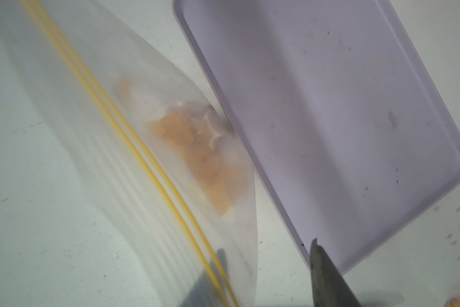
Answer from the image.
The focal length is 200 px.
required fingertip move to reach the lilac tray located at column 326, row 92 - 10.4 centimeters to the right, 2.2 centimeters up, 21.9 centimeters forward.
